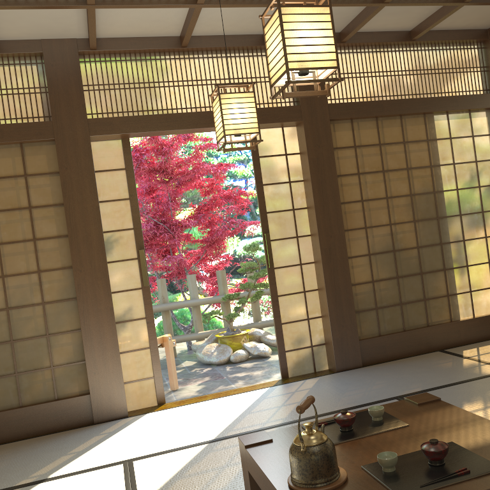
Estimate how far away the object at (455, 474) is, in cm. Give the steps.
Edge pixels: (420, 486), (469, 469)
Actual size ≈ 17.8 cm
Size in pixels = √((469 − 420)² + (486 − 469)²) = 52 px
Focal length ≈ 570 px
Depth = focal length × actual size / size in pixels = 570 × 17.8 / 52 = 195.1 cm
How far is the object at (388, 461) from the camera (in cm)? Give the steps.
Edge pixels: (387, 451), (387, 472)
Actual size ≈ 7.8 cm
Size in pixels = 472 − 451 = 21 px
Depth = focal length × actual size / size in pixels = 570 × 7.8 / 21 = 211.7 cm
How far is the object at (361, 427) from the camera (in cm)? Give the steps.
Edge pixels: (326, 435), (396, 417)
Actual size ≈ 32.8 cm
Size in pixels = √((396 − 326)² + (435 − 417)²) = 72 px
Depth = focal length × actual size / size in pixels = 570 × 32.8 / 72 = 259.7 cm
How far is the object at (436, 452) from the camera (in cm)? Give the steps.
Edge pixels: (420, 447), (448, 447)
Actual size ≈ 10.2 cm
Size in pixels = 448 − 420 = 28 px
Depth = focal length × actual size / size in pixels = 570 × 10.2 / 28 = 207.6 cm
